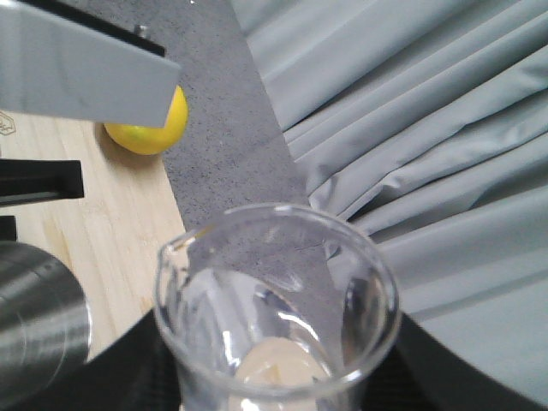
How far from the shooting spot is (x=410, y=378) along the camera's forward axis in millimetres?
72

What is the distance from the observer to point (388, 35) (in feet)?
2.066

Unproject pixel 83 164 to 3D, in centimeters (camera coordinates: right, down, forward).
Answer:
(-14.5, -2.4, 31.7)

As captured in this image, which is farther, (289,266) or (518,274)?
(518,274)

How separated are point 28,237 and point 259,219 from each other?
0.702 ft

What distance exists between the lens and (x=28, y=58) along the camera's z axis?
0.081 m

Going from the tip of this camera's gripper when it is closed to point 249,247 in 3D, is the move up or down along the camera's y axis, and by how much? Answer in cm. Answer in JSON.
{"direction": "up", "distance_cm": 1.8}

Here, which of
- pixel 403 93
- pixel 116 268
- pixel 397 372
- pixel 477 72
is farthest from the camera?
pixel 403 93

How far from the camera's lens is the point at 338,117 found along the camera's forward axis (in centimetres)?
66.3

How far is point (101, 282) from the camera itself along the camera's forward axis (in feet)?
0.947

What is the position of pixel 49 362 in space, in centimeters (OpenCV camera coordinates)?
(-6.7, 4.9, 12.4)

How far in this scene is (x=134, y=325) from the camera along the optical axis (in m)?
0.089

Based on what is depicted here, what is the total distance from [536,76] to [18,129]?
56.2 centimetres

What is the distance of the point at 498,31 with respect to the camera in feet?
1.798

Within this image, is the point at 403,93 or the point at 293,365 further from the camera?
the point at 403,93

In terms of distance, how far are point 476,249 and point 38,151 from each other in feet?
1.750

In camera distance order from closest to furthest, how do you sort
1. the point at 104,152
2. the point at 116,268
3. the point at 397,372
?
1. the point at 397,372
2. the point at 116,268
3. the point at 104,152

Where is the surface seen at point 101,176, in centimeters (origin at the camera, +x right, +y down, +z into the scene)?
(-13.6, -1.5, 32.6)

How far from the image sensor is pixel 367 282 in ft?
0.325

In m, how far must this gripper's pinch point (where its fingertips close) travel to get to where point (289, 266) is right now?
0.019

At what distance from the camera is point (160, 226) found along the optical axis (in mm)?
355

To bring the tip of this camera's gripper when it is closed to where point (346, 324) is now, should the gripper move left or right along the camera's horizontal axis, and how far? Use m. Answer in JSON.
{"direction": "right", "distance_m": 0.019}

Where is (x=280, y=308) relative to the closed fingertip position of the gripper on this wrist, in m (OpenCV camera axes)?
(0.001, 0.007, 0.028)

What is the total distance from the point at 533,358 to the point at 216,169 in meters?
0.465

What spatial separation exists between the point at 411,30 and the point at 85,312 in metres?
0.616

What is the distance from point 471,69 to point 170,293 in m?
0.574

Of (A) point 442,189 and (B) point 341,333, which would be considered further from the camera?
(A) point 442,189
